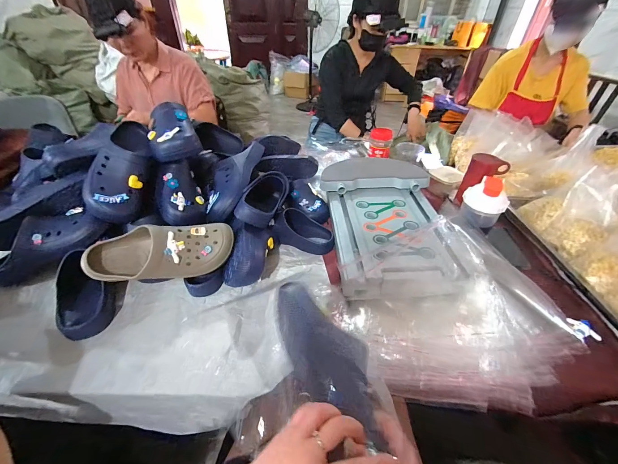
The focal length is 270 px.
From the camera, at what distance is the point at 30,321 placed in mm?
553

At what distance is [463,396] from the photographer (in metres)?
0.459

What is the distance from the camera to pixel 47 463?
0.485 metres

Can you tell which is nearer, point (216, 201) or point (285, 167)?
point (216, 201)

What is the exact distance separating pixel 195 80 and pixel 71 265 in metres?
1.031

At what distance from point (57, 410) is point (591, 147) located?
4.687 feet

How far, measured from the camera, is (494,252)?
67.1 centimetres

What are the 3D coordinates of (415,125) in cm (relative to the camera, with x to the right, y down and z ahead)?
(58.0, -58.0, 145.9)

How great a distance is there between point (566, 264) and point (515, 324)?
28.3 cm

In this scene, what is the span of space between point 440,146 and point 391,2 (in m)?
0.619

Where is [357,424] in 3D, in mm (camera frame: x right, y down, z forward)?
(53, 209, 290)

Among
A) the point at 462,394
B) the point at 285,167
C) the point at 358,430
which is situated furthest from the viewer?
the point at 285,167

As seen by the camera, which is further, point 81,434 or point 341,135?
point 341,135

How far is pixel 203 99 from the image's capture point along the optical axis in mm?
1254

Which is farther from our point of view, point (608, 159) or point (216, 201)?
point (608, 159)

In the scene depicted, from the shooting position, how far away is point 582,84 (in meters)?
1.288

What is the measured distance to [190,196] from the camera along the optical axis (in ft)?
2.294

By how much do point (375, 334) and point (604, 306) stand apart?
0.506 meters

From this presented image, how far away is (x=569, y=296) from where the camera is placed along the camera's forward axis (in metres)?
0.639

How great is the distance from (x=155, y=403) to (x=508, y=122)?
4.654ft

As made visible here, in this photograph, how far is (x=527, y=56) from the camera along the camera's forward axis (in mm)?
1238

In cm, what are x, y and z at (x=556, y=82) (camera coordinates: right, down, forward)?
(119.6, -72.2, 129.2)

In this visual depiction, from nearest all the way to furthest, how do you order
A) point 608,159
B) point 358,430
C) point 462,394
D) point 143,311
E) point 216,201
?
point 358,430
point 462,394
point 143,311
point 216,201
point 608,159
